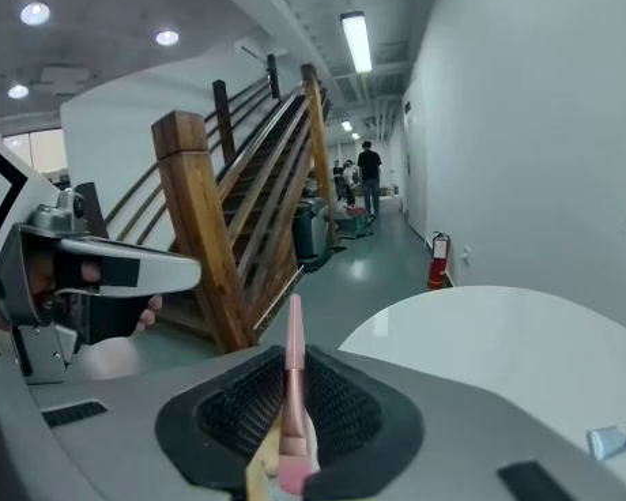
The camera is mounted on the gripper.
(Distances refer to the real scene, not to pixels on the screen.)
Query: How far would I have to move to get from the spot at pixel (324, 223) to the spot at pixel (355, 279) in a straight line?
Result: 74.2 cm
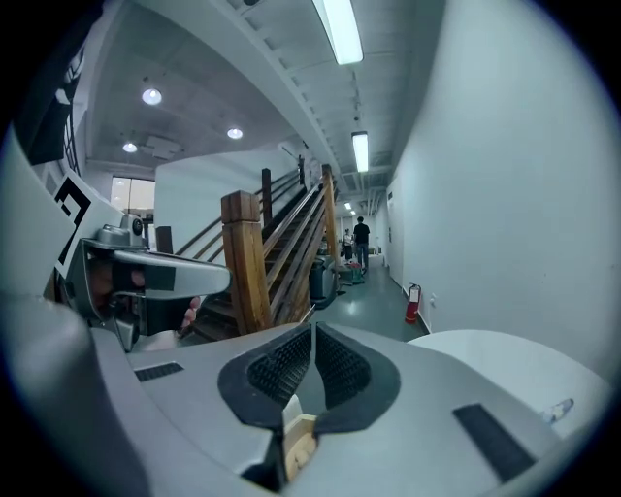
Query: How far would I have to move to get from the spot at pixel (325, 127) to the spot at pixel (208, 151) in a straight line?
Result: 192.4 cm
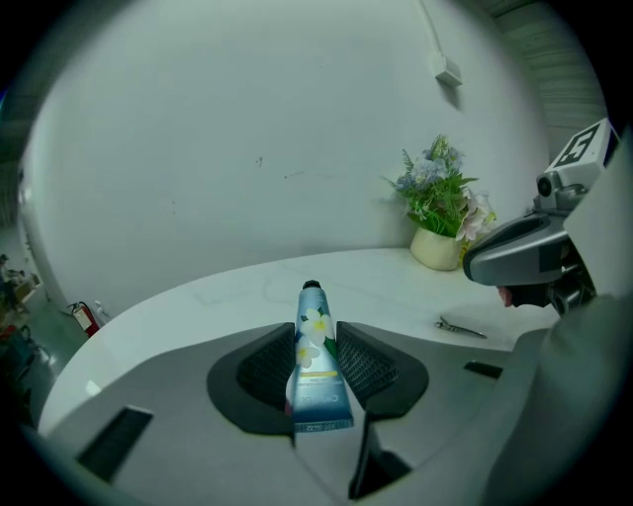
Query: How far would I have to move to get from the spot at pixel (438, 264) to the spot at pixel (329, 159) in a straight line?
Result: 33.8 cm
